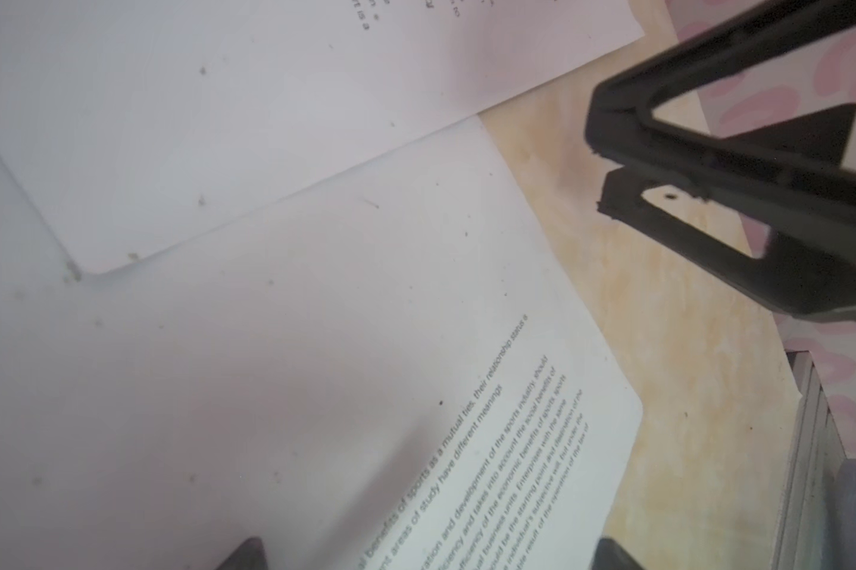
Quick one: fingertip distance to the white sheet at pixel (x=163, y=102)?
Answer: Close to 11.7 centimetres.
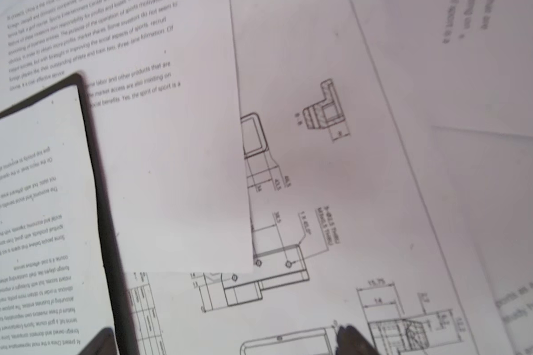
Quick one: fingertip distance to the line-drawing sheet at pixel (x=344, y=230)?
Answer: Close to 8.0 centimetres.
